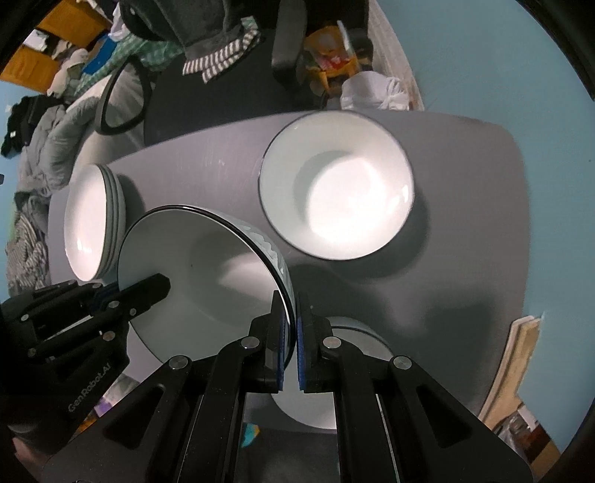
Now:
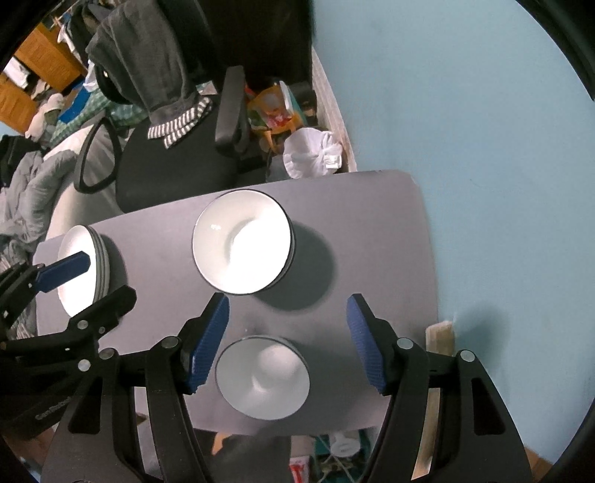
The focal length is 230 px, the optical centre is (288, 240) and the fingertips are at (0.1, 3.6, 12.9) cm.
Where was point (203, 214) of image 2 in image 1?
[276, 140]
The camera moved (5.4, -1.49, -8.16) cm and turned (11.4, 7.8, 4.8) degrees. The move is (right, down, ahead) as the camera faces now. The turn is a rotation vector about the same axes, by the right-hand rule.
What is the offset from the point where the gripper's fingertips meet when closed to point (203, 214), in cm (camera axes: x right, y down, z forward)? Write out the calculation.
Same point in image 1: (276, 140)
Lens distortion: too large to triangulate
Estimated depth ≈ 23.3 cm
Right of the camera ≈ -9.0 cm
Down from the camera ≈ -2.9 cm
Offset = (right, down, depth) − fingertips = (-9.0, -2.9, 23.3) − (0.1, 3.6, 12.9) = (-9.1, -6.5, 10.4) cm
Between the fingers? no
